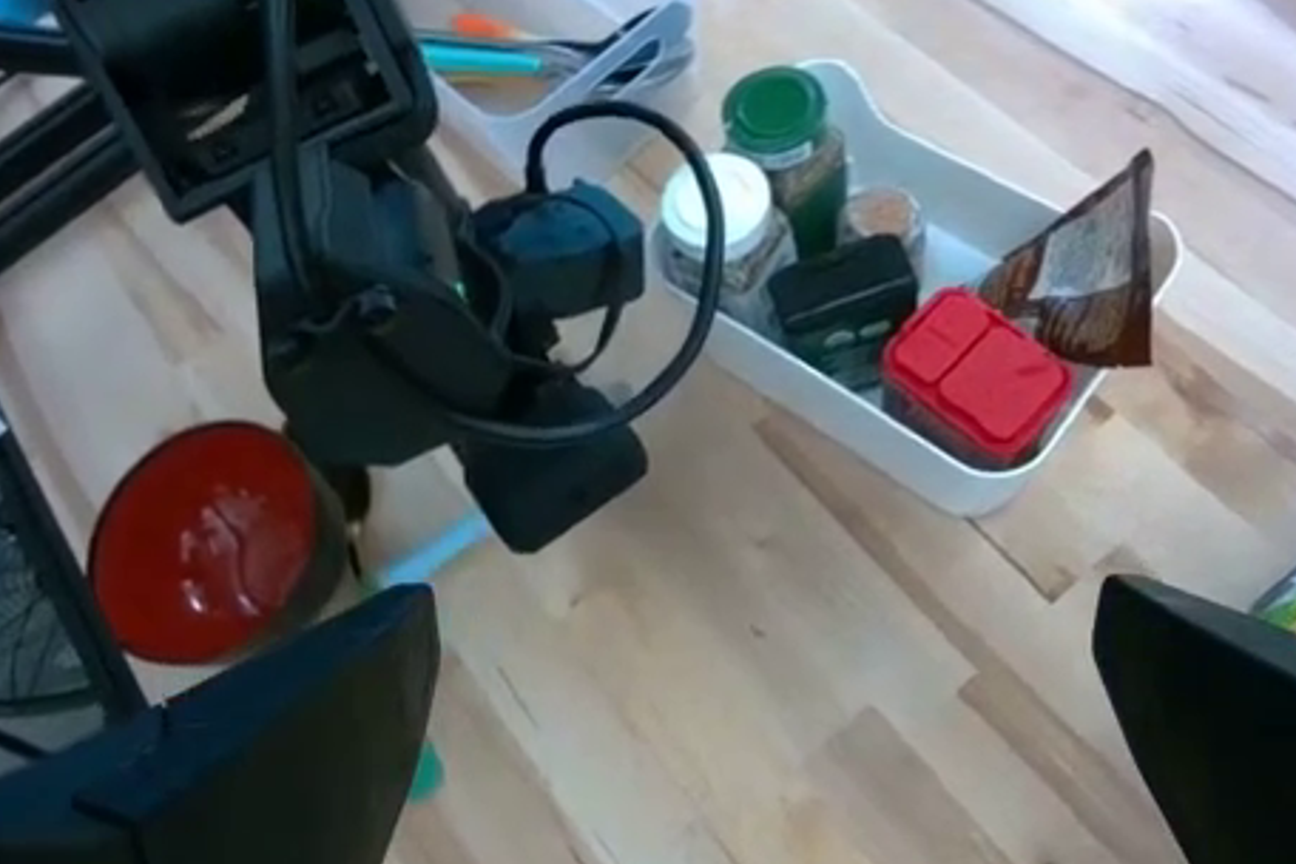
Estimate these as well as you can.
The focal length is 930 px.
Question: Could you tell me the width of the red box at (x=979, y=373)?
Answer: around 6.7 centimeters

Question: Which is the closer of the two, the red bowl at (x=211, y=538) or the red box at (x=979, y=373)?
Answer: the red box

Question: Find the distance between the red bowl at (x=211, y=538) and the wooden bench at (x=765, y=737).
Answer: around 27.8 centimeters

